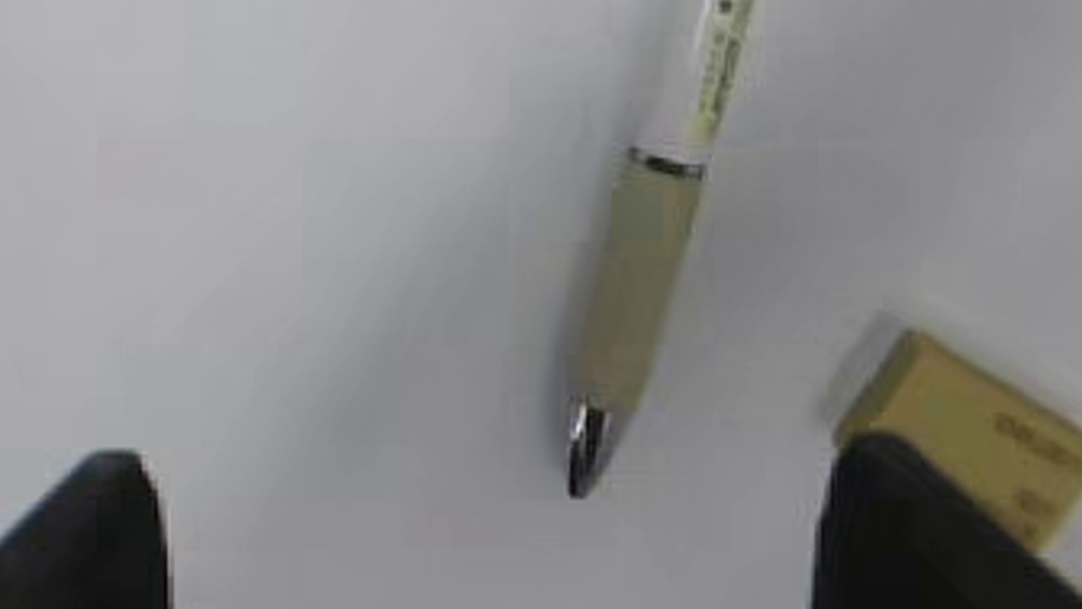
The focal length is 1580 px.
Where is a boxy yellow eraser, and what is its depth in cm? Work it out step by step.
Pixel: (967, 433)
Opposite edges: (870, 383), (1075, 504)
Apparent span = √((1075 − 870)² + (504 − 383)²) = 238 px
True span ≈ 3.4 cm
Distance from the camera = focal length × true span ÷ apparent span = 1580 × 3.4 ÷ 238 = 22.6 cm
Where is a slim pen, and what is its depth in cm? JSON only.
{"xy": [719, 49], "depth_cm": 21.2}
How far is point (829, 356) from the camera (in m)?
0.23
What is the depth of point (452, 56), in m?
0.22
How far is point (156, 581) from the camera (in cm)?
11.4
